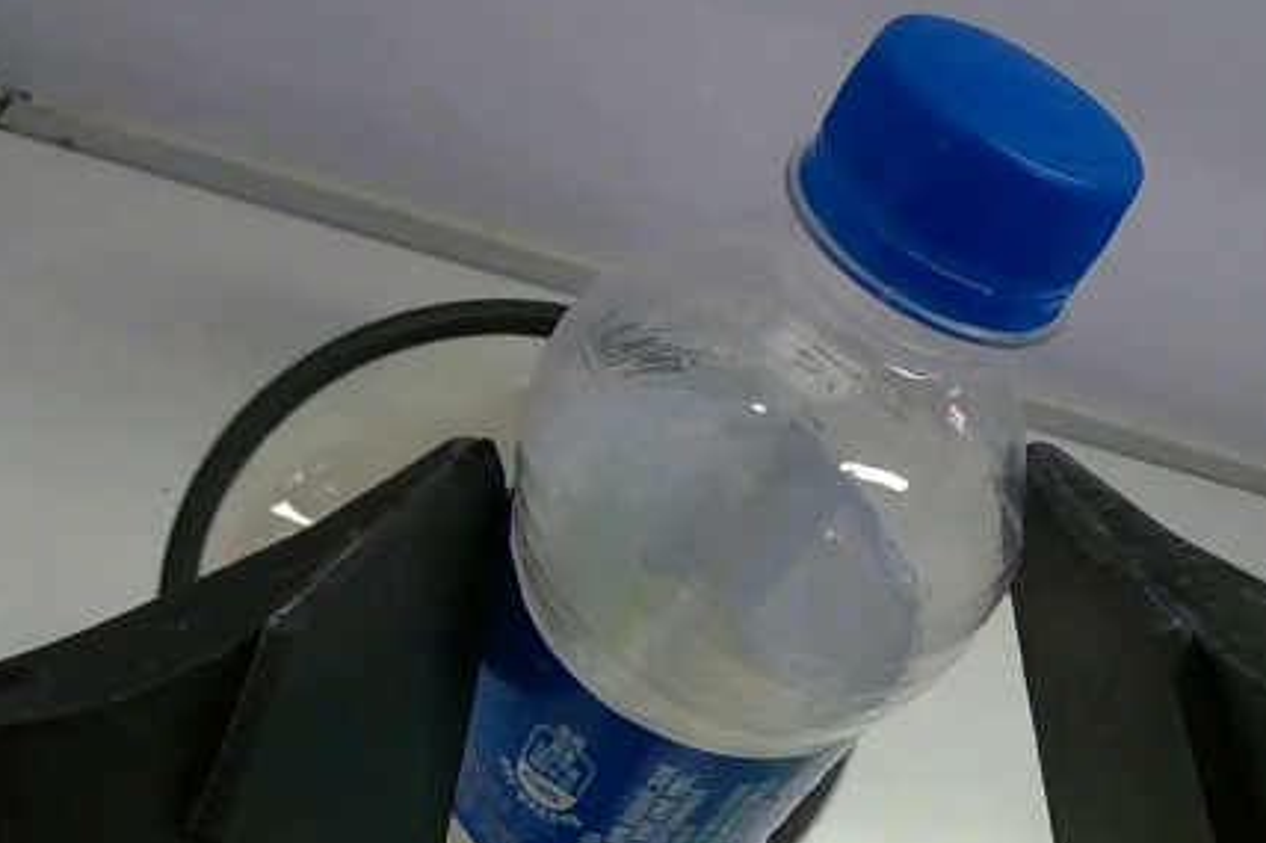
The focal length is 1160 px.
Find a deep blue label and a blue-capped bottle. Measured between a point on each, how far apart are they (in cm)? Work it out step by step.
Deep blue label: pixel (601, 811), depth ≈ 13.6 cm
Blue-capped bottle: pixel (767, 498), depth ≈ 11.5 cm
Gap across the image ≈ 4.5 cm
Depth gap = 13.6 - 11.5 = 2.1 cm
Straight-line distance = √(gap across the image² + depth gap²) = √(4.5² + 2.1²) = 5.0 cm
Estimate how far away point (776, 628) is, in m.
0.117
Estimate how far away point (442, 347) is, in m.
0.369
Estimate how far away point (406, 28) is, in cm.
61.2
